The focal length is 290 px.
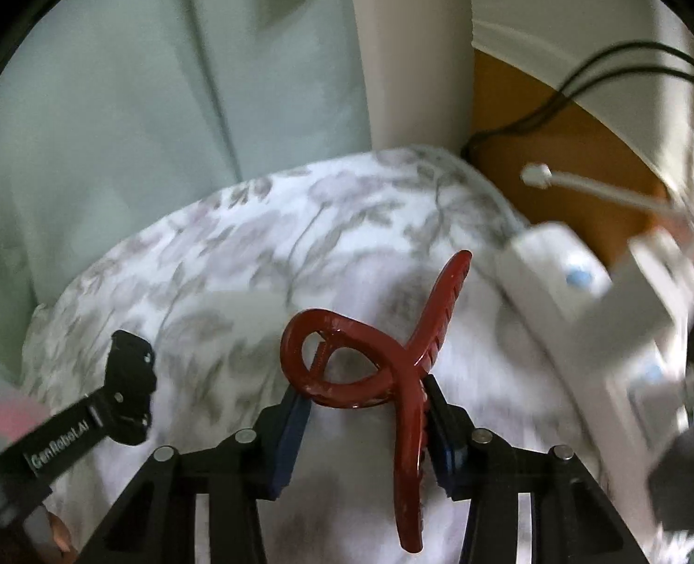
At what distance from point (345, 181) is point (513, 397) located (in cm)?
19.8

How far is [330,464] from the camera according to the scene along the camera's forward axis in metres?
0.101

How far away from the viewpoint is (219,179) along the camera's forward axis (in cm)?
22.9

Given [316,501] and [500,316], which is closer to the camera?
[316,501]

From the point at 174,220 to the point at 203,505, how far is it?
0.240m

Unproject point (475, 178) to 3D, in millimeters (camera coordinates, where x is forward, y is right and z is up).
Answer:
(189, 95, 79)

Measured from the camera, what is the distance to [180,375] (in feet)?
0.466

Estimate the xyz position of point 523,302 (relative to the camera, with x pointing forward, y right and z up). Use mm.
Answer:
(123, 88, -8)

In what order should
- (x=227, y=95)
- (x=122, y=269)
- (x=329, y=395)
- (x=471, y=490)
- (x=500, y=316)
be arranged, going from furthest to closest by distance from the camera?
(x=122, y=269) > (x=227, y=95) > (x=500, y=316) > (x=329, y=395) > (x=471, y=490)

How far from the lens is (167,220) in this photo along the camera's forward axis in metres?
0.234

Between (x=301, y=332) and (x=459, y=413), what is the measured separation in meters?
0.061

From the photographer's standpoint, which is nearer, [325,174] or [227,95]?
[227,95]

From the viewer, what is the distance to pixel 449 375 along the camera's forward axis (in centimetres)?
11.6

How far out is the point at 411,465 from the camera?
72 mm

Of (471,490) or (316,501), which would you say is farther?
(316,501)

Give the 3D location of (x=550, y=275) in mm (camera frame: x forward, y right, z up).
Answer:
(106, 92, 5)

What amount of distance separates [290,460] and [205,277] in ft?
0.502

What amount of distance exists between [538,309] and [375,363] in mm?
83

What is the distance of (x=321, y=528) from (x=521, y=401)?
10.2cm

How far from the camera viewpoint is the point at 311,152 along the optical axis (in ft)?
0.794

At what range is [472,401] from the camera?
0.107m

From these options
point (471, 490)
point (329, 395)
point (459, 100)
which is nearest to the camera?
point (471, 490)

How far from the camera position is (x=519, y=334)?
12.0 cm
